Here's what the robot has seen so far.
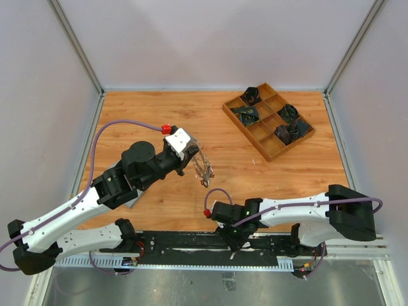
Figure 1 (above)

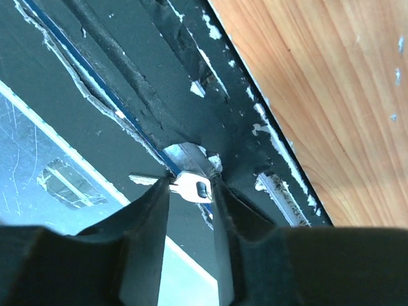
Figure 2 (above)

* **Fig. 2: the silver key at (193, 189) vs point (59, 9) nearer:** point (59, 9)
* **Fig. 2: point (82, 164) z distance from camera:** 16.9 cm
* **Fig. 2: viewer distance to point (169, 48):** 10.2 cm
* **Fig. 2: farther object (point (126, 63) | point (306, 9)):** point (126, 63)
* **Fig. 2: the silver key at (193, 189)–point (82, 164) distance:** 7.9 cm
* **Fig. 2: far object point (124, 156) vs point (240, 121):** point (124, 156)
